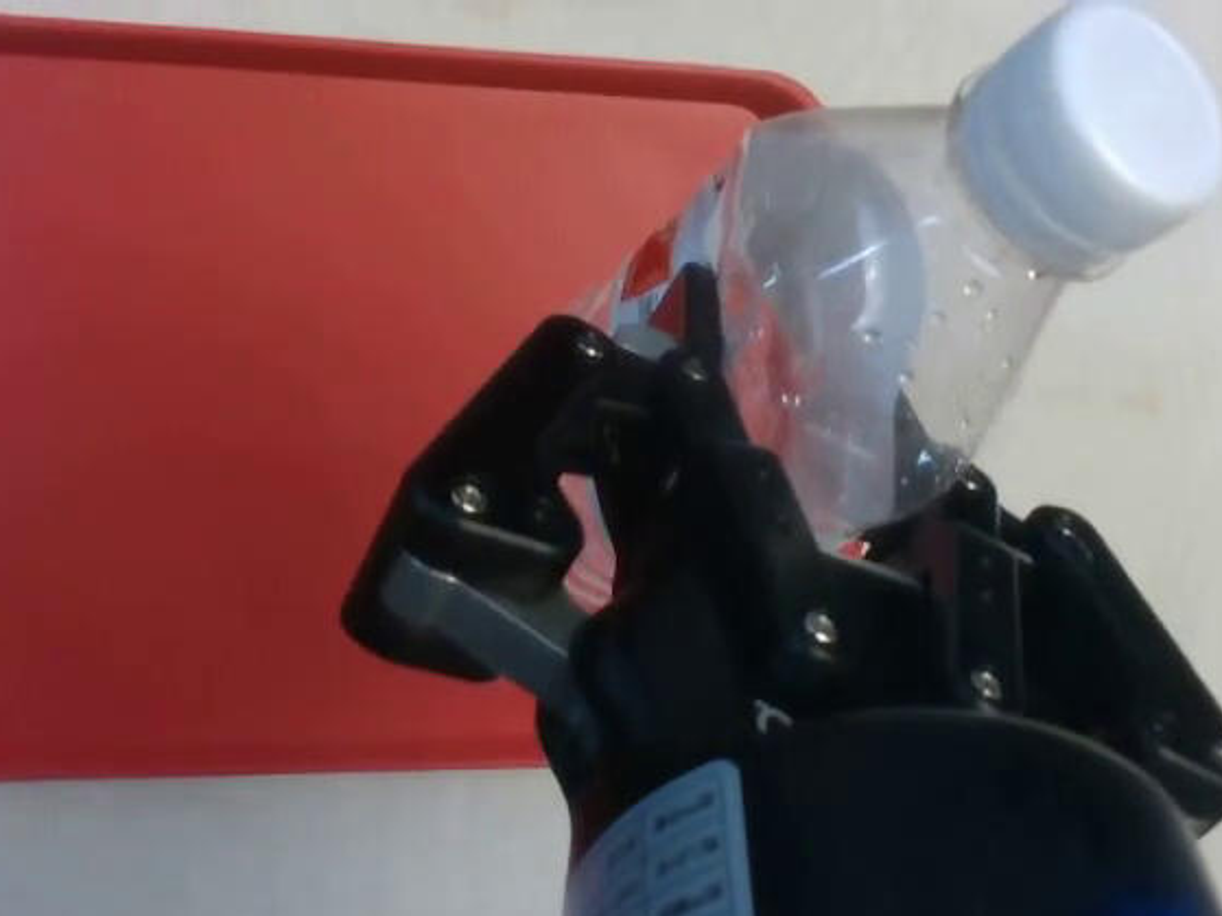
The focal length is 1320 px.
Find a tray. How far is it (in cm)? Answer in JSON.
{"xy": [217, 267], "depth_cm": 47.5}
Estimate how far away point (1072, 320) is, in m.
0.535
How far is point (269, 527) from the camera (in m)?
0.493
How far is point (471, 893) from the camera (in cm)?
52.9
